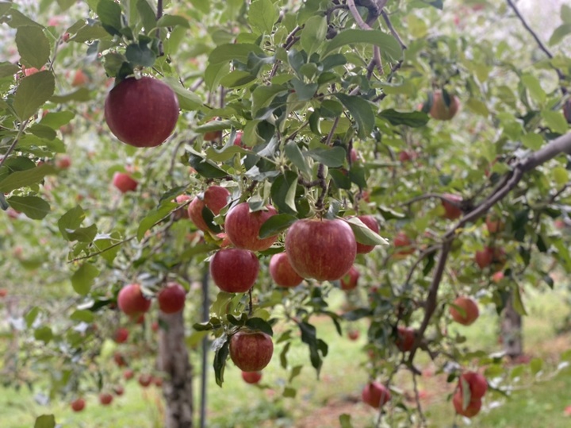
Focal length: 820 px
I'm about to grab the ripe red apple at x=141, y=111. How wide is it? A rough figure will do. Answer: 4 inches.
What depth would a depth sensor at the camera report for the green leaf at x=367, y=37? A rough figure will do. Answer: 39 inches.
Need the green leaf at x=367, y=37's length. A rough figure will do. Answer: 3 inches.
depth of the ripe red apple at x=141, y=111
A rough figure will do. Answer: 41 inches.
